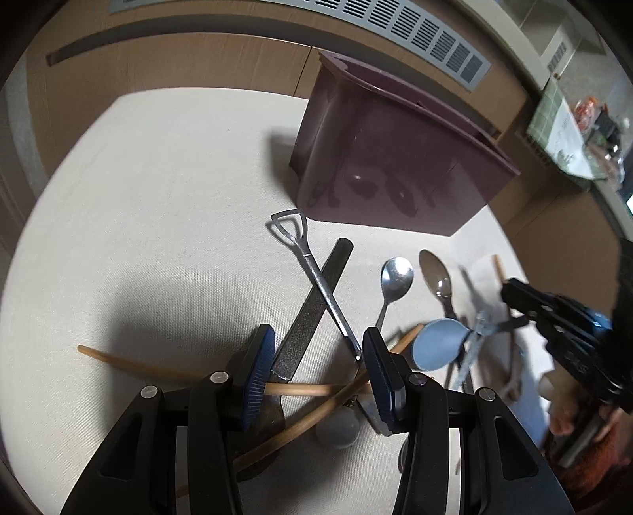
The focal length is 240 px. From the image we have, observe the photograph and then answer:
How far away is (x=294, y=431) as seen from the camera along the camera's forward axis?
8.9 cm

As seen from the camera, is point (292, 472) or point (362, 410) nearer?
point (292, 472)

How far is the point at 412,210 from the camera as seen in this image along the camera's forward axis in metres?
0.180

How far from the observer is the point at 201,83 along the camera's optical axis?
23.4cm

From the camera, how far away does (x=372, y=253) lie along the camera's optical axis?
6.76 inches

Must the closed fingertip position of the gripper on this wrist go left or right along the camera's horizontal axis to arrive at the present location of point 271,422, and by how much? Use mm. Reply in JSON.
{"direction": "left", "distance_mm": 21}

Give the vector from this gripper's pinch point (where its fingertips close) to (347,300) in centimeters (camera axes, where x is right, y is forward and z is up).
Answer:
(1.8, 1.3, 1.6)

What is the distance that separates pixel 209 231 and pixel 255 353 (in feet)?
0.276

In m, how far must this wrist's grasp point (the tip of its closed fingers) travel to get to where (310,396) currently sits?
0.037

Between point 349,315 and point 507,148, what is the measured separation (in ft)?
1.943

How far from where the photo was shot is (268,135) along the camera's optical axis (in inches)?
8.26

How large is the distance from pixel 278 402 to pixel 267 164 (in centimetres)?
17.3

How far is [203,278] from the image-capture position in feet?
0.395

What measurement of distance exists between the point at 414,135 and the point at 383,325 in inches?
4.51

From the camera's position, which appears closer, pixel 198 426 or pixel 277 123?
pixel 198 426

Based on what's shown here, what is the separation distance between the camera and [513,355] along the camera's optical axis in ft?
0.565

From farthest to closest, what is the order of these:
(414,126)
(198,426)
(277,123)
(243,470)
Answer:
(277,123)
(414,126)
(243,470)
(198,426)

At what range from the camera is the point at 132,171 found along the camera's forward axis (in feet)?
0.450

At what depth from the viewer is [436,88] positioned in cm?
29.1

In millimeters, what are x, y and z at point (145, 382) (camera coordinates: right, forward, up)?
(-80, 83, -53)

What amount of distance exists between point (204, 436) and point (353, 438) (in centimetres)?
8.3

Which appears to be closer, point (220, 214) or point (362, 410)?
point (362, 410)

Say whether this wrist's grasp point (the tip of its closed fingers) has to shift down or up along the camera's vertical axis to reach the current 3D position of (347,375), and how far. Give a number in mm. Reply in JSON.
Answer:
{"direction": "down", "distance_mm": 22}

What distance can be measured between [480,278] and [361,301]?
153 millimetres

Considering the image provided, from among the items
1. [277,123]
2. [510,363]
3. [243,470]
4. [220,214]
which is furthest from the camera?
[277,123]

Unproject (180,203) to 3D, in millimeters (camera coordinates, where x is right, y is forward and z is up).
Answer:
(-90, 138, 42)

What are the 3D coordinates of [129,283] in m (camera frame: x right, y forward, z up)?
(-0.101, 0.102, -0.008)
